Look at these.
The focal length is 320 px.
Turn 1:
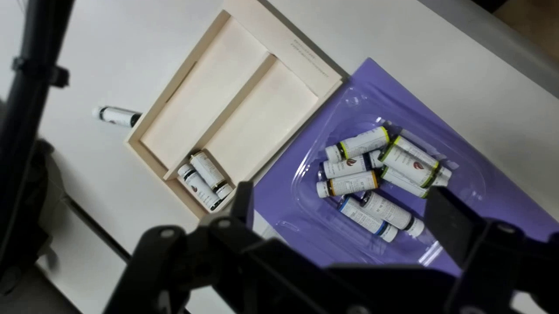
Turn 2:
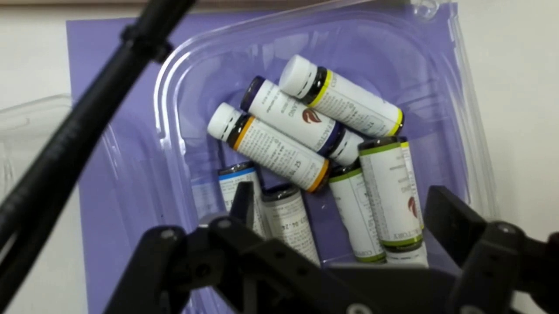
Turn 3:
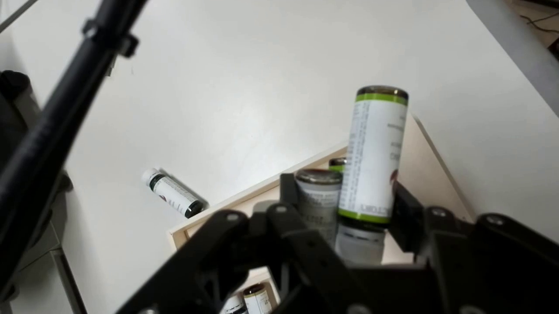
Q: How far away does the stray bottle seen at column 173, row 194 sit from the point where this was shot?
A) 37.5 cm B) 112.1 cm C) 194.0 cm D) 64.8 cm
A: A)
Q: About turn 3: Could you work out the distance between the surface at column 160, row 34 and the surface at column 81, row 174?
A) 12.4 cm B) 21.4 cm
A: B)
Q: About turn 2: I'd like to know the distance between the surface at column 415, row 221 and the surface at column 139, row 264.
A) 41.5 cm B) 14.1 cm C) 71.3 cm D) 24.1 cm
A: B)
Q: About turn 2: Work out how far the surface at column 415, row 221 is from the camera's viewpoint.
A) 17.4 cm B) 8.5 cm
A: A)
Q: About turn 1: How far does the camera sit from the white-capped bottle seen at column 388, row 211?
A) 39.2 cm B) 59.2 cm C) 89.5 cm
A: A)
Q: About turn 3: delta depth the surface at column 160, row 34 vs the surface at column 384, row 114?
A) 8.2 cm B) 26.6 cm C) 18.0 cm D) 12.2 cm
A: B)
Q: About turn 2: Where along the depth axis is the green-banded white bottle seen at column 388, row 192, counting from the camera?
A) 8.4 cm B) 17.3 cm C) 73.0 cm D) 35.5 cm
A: B)
